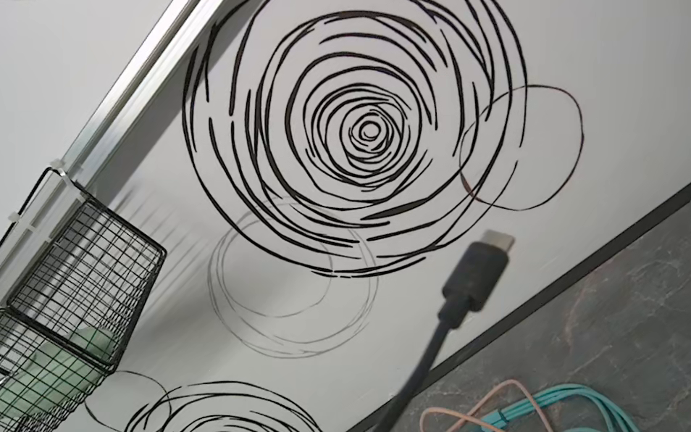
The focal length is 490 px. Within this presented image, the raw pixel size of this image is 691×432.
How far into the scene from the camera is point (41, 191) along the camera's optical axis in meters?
0.454

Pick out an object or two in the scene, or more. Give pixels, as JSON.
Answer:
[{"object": "thin black lead", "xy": [421, 365]}]

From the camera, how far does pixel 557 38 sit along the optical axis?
0.427 m

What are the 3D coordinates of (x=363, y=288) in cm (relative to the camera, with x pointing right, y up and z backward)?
(2.1, -7.9, -55.1)

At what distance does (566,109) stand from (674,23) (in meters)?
0.103

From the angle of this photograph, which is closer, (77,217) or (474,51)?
(474,51)

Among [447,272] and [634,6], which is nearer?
[634,6]

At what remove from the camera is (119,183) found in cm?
50.2

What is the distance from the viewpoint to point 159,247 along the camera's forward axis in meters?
0.486

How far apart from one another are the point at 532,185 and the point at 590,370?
0.171 meters

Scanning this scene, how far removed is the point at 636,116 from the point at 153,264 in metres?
0.473

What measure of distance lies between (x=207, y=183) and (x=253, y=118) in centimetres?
8.4

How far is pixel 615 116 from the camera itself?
1.486ft

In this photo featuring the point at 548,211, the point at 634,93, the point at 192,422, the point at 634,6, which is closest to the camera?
the point at 634,6

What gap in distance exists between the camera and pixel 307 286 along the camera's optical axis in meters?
0.554

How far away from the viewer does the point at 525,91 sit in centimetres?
44.8

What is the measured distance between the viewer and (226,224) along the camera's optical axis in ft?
1.716

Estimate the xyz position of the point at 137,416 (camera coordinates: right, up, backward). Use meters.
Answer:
(-0.286, -0.260, -0.661)
